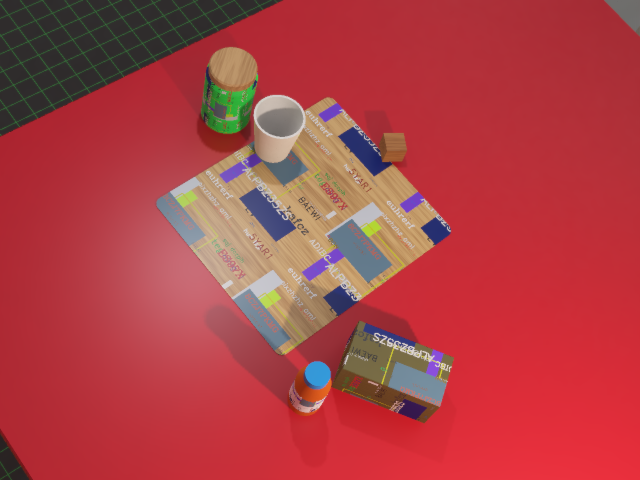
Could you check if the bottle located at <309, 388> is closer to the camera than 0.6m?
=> No
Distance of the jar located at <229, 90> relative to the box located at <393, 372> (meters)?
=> Between the box located at <393, 372> and the jar located at <229, 90>, the distance is 0.42m.
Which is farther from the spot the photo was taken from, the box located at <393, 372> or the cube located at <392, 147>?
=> Of the box located at <393, 372> and the cube located at <392, 147>, the more remote from the camera is the cube.
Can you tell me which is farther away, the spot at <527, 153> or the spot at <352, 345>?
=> As for the spot at <527, 153> and the spot at <352, 345>, the farther away is the spot at <527, 153>.
